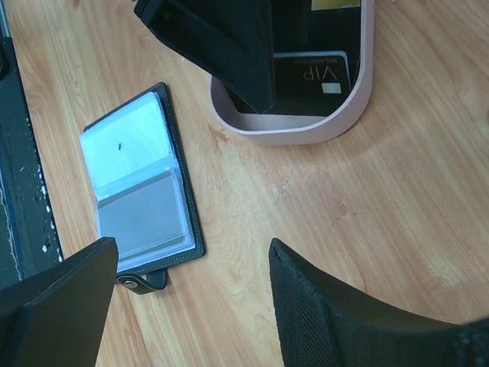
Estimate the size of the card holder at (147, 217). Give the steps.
Real span: about 16.3 cm
Edge pixels: (120, 106), (164, 287)
Span in the image = sqrt((164 - 120)^2 + (287 - 106)^2) = 186 px
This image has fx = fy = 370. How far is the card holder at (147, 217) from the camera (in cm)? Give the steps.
Depth = focal length * real span / span in the image = 370 * 16.3 / 186 = 32.4 cm
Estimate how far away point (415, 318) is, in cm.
7.3
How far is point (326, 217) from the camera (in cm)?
24.6
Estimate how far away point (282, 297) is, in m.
0.12
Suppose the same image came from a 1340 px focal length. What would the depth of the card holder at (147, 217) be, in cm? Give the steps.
Depth = focal length * real span / span in the image = 1340 * 16.3 / 186 = 117.4 cm
